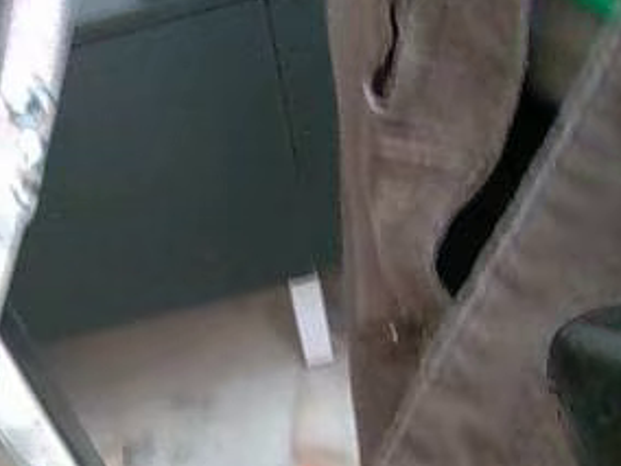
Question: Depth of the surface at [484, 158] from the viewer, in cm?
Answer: 25.2cm

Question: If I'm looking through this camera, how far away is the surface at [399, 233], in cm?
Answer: 28.3cm

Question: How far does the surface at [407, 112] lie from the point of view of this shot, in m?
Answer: 0.266m

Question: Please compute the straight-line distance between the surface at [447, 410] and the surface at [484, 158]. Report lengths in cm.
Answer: 8.4cm

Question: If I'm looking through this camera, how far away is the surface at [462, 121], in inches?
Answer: 10.1in

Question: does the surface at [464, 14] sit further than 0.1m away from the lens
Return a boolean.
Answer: true

